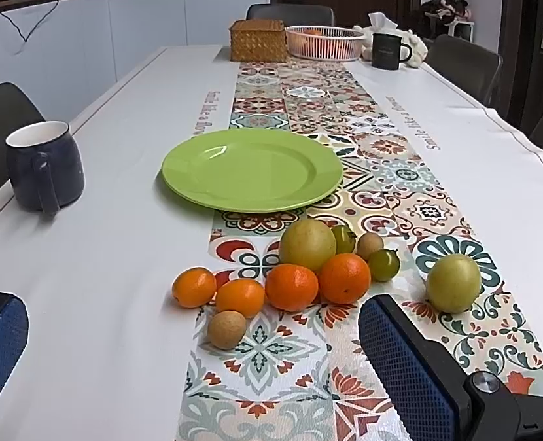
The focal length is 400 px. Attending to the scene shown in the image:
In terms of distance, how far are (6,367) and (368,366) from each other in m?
0.25

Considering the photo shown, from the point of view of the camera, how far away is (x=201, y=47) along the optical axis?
4.201 feet

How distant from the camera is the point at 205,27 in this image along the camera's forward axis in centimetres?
196.6

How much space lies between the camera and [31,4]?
1110 mm

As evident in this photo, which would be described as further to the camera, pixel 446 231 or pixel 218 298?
pixel 446 231

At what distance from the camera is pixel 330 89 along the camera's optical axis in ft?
2.81

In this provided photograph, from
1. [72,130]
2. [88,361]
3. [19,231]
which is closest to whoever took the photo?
[88,361]

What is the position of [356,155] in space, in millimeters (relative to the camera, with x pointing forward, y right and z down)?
(568, 125, -91)

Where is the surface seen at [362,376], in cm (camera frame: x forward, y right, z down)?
(26.6, 6.7, 11.0)

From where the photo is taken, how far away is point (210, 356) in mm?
275

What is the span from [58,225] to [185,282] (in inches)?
7.60

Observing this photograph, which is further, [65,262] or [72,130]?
[72,130]

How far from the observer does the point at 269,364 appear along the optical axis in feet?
0.90

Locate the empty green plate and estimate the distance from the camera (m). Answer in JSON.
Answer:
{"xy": [254, 171], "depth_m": 0.501}

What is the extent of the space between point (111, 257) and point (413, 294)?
0.28 meters

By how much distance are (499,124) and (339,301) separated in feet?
2.11

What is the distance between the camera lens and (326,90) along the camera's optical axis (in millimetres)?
844

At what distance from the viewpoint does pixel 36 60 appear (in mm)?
1216
